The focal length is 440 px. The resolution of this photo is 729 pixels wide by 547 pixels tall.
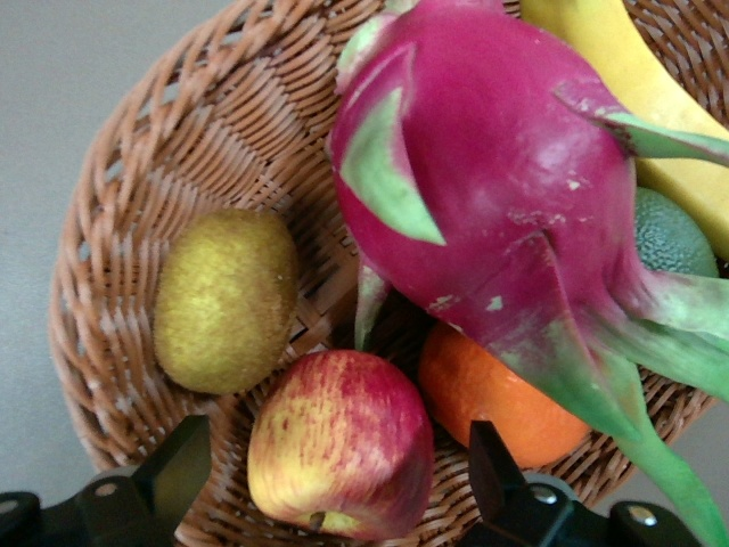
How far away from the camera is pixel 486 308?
0.131 metres

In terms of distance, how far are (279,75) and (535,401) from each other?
156 millimetres

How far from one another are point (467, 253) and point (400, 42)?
6.9 cm

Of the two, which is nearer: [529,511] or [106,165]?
[529,511]

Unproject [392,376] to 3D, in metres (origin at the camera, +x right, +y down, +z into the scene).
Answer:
(0.009, 0.038, 0.170)

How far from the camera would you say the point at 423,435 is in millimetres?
165

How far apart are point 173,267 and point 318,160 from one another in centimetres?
8.9

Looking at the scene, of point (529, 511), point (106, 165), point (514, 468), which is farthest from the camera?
point (106, 165)

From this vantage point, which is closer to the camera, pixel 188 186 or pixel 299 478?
pixel 299 478

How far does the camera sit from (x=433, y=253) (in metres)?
0.127

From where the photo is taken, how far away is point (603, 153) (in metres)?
0.121

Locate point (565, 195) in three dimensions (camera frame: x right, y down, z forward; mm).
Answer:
(53, -22, 117)

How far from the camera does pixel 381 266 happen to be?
153 mm

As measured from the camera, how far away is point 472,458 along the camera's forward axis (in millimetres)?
147

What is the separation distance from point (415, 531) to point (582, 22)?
229 millimetres

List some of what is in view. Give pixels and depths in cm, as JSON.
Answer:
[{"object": "small red-yellow apple", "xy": [340, 458], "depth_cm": 14.6}]

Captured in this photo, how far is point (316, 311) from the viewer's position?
8.28 inches

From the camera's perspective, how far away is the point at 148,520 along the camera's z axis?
8.7 cm
